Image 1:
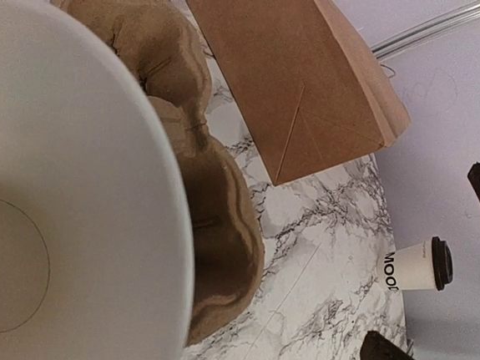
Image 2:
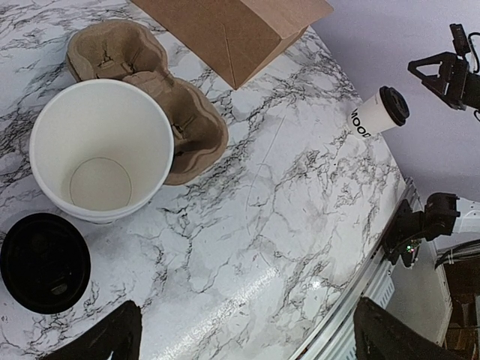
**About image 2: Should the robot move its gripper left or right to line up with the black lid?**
left

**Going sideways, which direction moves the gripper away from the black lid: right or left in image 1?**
left

